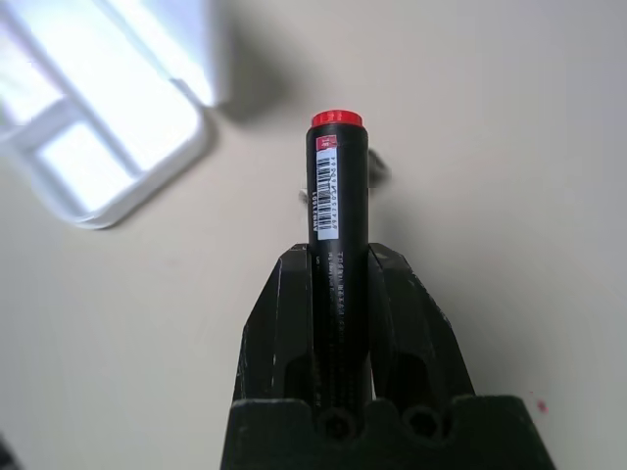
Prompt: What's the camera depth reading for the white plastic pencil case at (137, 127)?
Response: The camera is 20.5 cm from the white plastic pencil case at (137, 127).

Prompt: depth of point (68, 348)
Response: 19.0 cm, roughly.

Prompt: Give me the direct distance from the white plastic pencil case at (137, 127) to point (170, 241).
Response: Estimated: 6.4 cm.

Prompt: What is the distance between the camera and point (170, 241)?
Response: The depth is 19.9 cm.

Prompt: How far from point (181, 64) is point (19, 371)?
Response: That's roughly 17.5 cm.

